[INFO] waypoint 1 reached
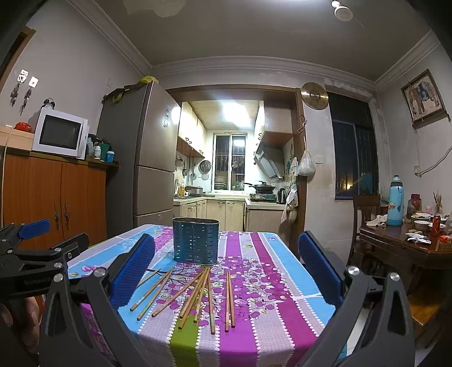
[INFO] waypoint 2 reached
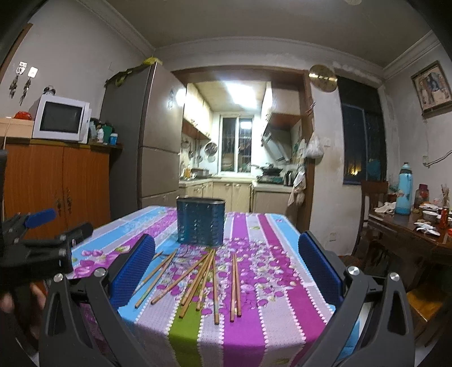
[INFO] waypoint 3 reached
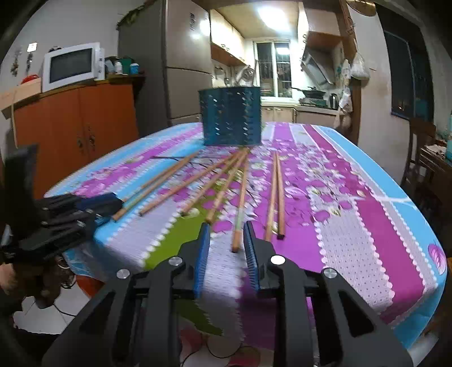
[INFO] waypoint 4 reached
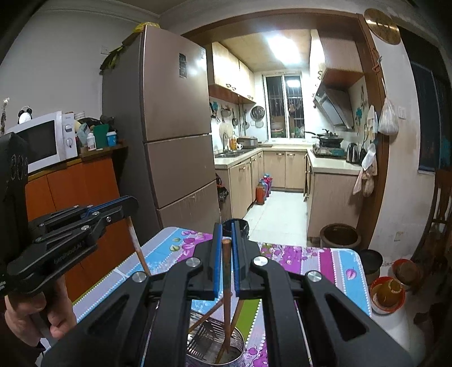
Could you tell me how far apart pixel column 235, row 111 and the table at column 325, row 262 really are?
3.06 metres.
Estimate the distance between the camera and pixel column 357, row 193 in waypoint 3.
0.19 metres.
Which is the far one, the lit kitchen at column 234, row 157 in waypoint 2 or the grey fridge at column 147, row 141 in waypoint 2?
The lit kitchen.
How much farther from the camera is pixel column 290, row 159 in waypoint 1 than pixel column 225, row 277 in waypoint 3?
2.06 metres.
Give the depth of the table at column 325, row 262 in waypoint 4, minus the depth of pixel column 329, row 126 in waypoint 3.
-1.01 metres.
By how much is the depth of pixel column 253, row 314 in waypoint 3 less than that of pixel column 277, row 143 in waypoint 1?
2.31 metres.
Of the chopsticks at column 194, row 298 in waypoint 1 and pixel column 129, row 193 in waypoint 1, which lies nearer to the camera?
The chopsticks at column 194, row 298 in waypoint 1.
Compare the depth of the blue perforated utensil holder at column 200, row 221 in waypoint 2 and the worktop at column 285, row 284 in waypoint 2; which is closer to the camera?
The worktop.
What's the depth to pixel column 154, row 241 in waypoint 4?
0.62 metres.
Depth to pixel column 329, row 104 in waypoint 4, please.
1.76 metres.
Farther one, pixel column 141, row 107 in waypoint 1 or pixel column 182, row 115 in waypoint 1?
Pixel column 182, row 115 in waypoint 1.
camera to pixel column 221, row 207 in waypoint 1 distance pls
3.42 metres.
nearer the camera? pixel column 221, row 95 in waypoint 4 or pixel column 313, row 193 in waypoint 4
Pixel column 313, row 193 in waypoint 4.
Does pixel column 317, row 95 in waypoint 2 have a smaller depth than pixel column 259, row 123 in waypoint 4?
Yes.
